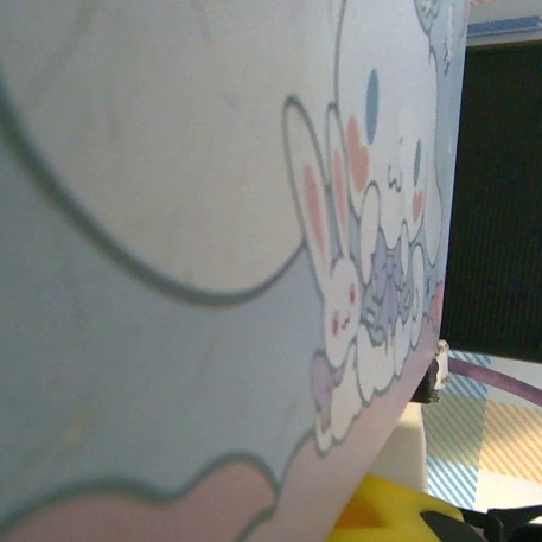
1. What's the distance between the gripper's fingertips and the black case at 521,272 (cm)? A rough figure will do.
about 43 centimeters
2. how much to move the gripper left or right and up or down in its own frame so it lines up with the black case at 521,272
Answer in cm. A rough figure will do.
right 28 centimeters, down 10 centimeters
